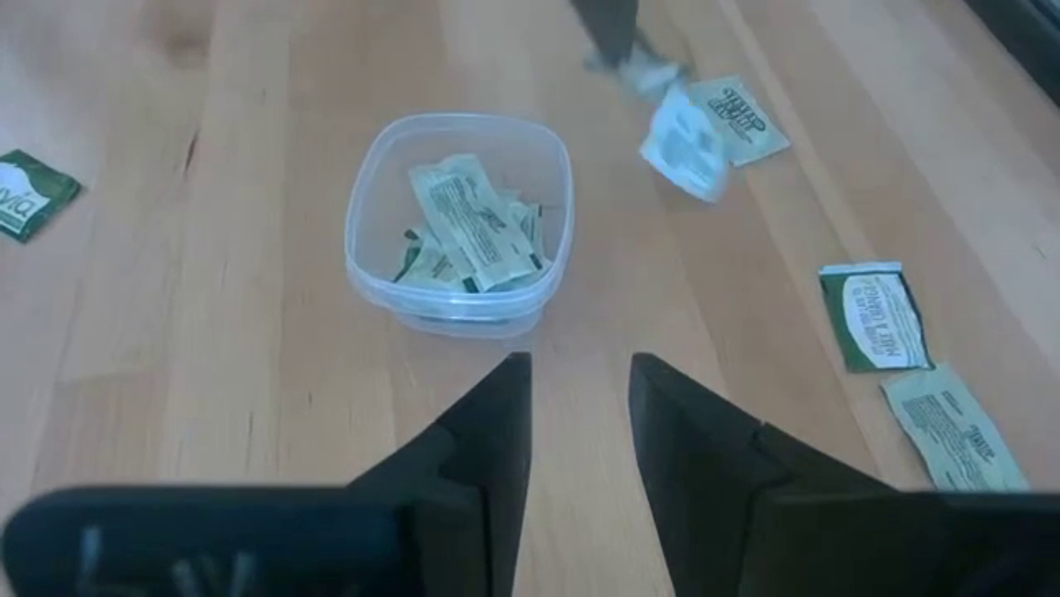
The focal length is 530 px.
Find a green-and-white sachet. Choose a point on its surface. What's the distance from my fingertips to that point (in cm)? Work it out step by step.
Where the fingertips would meet: at (581, 388), depth ≈ 10.9 cm
Green-and-white sachet: at (873, 314), depth ≈ 23.9 cm
Forward = object depth - fingertip depth = 23.9 - 10.9 = 13.0 cm
Right of the fingertips ≈ 14.5 cm
Down from the fingertips ≈ -1.1 cm
Straight-line distance = sqrt(forward^2 + right^2 + down^2) = sqrt(13.0^2 + 14.5^2 + (-1.1)^2) = 19.5 cm
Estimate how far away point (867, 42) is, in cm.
32.5
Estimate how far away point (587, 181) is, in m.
0.276
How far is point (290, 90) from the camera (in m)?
0.306
